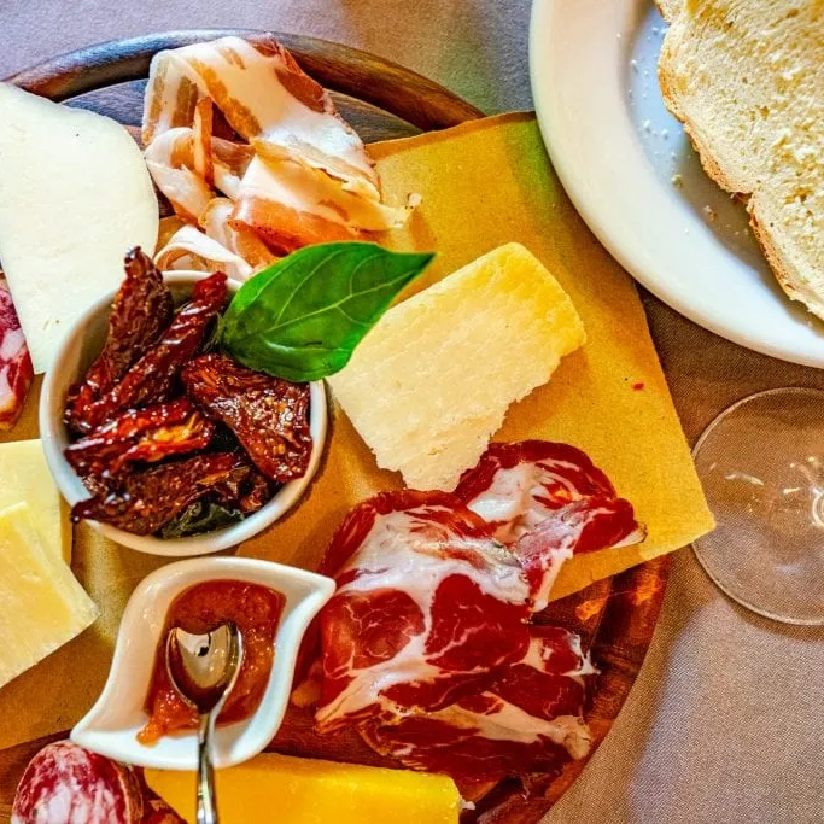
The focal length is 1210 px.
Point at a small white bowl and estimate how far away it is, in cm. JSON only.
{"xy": [58, 434], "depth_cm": 34.6}
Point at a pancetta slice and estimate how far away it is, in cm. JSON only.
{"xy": [272, 156], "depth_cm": 40.5}
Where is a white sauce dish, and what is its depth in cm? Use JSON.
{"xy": [144, 659], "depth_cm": 36.9}
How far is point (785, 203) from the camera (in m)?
0.402
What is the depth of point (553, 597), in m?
0.399
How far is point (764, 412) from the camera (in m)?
0.433
